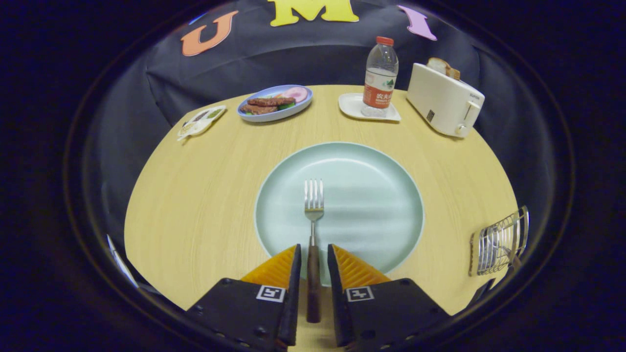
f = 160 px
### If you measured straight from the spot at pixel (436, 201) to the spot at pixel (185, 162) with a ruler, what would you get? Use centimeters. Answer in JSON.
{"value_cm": 52.6}

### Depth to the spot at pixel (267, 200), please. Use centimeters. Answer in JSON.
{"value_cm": 19.3}

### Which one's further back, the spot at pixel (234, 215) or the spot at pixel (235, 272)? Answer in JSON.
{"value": "spot at pixel (234, 215)"}

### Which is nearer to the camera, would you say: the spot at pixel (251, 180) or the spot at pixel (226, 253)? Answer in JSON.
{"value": "spot at pixel (226, 253)"}

